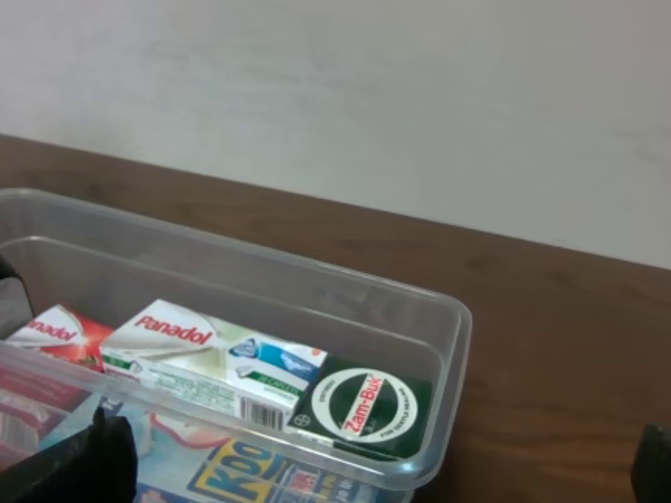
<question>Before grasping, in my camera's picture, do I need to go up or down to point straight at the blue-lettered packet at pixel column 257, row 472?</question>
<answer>Down</answer>
